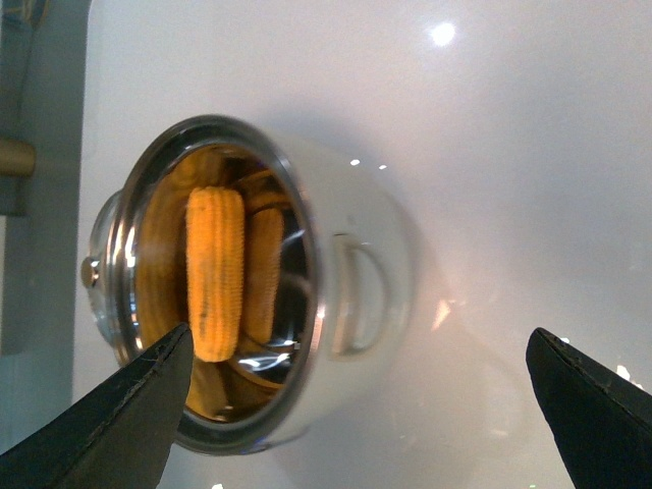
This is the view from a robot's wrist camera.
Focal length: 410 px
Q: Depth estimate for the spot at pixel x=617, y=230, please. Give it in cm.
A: Roughly 27 centimeters
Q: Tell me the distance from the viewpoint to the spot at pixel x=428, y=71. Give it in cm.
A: Roughly 35 centimeters
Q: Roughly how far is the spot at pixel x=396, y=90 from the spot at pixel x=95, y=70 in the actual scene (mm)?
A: Roughly 570 millimeters
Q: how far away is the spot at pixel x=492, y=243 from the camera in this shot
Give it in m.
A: Roughly 0.31 meters
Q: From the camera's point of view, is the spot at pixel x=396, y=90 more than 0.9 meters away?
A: No
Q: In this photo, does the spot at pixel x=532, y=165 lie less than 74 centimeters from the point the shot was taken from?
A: Yes
